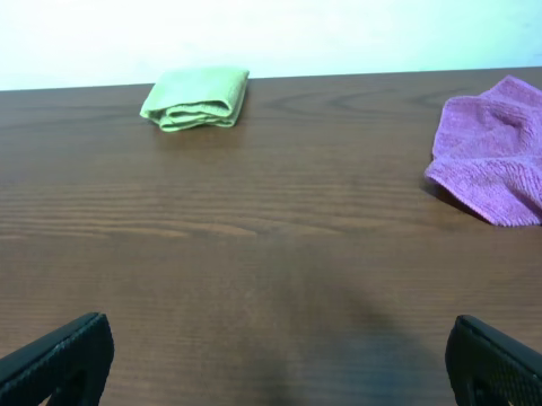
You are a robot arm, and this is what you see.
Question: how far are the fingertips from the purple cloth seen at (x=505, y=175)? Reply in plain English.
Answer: The separation between the fingertips and the purple cloth seen at (x=505, y=175) measures 31 cm.

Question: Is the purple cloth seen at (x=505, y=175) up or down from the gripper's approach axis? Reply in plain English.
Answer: In gripper coordinates, the vertical direction toward the purple cloth seen at (x=505, y=175) is down.

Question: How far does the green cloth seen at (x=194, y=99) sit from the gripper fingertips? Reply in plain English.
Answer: Measured at the fingertips, my distance to the green cloth seen at (x=194, y=99) is 40 cm.

